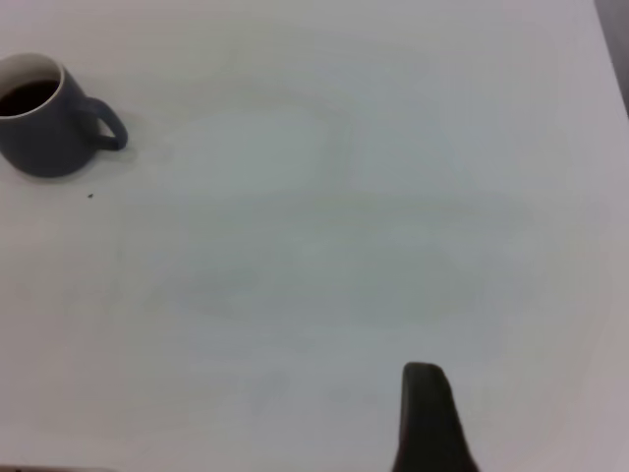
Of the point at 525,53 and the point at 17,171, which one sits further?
the point at 525,53

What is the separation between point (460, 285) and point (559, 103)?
0.226m

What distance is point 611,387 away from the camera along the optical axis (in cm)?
46.1

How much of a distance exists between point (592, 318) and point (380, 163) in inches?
8.73

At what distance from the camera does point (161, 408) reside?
0.453 meters

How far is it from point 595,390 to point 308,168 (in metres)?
0.300

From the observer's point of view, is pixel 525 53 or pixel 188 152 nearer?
pixel 188 152

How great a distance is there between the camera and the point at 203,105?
1.934ft

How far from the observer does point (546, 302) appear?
494 mm

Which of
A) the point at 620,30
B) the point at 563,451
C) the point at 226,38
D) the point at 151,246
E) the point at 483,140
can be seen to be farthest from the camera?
the point at 620,30

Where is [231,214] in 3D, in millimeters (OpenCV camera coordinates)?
(-69, -23, 533)

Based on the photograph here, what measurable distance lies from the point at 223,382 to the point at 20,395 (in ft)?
0.504

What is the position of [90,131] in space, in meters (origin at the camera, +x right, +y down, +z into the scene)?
(-0.197, -0.099, 0.544)

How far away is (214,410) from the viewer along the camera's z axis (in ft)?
1.485

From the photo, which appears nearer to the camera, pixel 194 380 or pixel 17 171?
pixel 194 380

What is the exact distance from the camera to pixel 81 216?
0.531 meters

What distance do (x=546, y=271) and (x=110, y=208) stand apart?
0.382 meters

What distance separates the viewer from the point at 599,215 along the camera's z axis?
20.92 inches

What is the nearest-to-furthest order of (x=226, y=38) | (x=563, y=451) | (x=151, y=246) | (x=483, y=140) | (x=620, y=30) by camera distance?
(x=563, y=451) → (x=151, y=246) → (x=483, y=140) → (x=226, y=38) → (x=620, y=30)

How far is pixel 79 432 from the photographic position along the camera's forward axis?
44.5cm

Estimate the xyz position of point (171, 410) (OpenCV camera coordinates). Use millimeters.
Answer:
(-104, 128, 453)

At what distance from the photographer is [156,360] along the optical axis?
1.544ft

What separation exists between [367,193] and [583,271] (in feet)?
0.636
